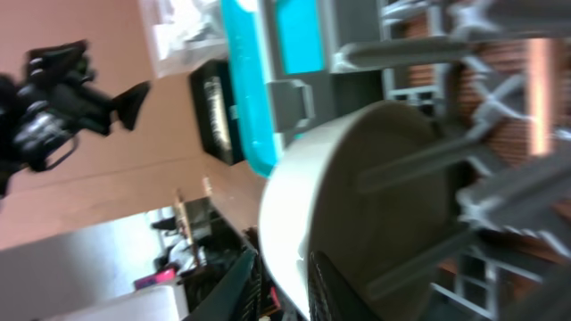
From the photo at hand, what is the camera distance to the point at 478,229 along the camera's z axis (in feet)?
0.552

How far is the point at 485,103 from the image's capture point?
0.480 feet

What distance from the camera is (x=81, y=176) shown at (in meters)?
0.907

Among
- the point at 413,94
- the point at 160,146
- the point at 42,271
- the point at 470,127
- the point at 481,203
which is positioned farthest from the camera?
the point at 42,271

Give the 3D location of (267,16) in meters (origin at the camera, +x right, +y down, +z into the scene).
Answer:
(-0.008, -0.076, 0.153)

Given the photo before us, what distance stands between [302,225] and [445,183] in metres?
0.100

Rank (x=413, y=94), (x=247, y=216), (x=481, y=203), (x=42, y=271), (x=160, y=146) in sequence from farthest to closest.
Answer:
(x=42, y=271) → (x=160, y=146) → (x=247, y=216) → (x=413, y=94) → (x=481, y=203)

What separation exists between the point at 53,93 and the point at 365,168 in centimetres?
41.8

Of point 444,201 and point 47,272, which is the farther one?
point 47,272

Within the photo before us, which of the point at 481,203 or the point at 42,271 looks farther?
the point at 42,271

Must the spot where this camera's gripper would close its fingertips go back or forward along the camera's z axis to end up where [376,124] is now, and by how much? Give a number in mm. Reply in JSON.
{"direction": "forward", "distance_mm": 38}

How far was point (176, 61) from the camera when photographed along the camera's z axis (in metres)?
0.608

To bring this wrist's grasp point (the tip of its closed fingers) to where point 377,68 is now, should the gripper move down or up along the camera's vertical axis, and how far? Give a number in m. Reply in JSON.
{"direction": "up", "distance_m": 0.075}

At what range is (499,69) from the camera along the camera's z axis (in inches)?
5.67

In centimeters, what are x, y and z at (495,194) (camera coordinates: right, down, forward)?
(5.5, 0.9, 7.4)

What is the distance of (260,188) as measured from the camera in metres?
0.518

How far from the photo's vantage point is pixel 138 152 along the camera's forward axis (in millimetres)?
966

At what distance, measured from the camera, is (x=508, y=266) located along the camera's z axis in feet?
0.493

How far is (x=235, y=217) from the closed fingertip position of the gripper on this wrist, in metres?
0.644

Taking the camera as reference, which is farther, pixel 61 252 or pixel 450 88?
pixel 61 252

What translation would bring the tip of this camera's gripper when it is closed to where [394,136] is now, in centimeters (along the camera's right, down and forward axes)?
(5.5, -4.6, 4.7)

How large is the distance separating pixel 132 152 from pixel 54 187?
241 millimetres

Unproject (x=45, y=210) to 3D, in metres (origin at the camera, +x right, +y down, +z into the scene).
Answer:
(-0.726, 0.158, 0.877)

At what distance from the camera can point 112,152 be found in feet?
3.062

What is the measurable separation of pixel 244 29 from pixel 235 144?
18.1cm

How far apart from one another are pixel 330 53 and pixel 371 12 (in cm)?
4.0

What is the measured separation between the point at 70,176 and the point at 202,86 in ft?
1.831
